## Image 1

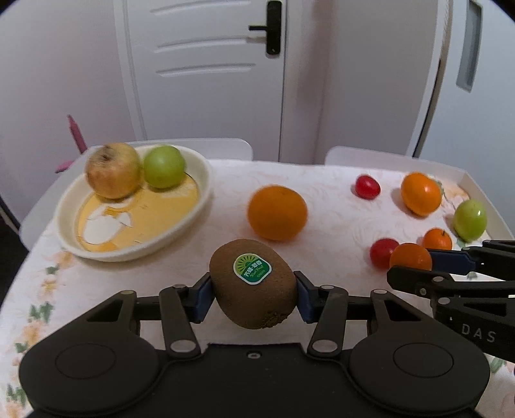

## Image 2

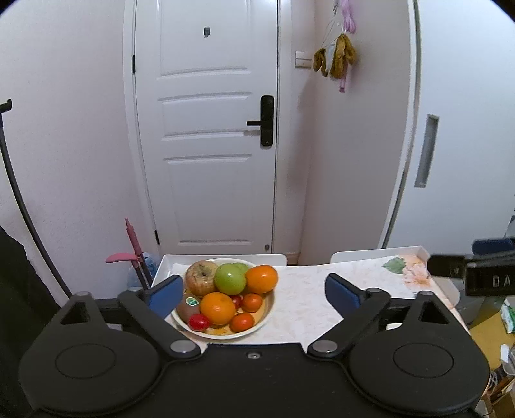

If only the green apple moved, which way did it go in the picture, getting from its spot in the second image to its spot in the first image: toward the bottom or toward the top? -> toward the top
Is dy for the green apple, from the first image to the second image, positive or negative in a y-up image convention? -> negative
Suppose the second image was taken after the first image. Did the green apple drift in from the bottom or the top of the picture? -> the top
